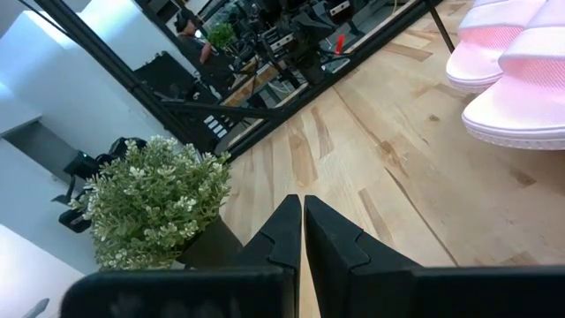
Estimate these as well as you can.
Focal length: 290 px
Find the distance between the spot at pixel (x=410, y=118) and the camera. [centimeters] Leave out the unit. 39.5
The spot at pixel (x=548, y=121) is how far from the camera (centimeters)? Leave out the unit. 17.3
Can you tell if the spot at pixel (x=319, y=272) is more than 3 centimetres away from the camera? Yes.
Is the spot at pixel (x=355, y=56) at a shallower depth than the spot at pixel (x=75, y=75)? Yes.
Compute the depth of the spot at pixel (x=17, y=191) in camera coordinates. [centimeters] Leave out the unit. 325.0
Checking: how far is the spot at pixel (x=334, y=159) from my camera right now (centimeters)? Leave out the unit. 45.2
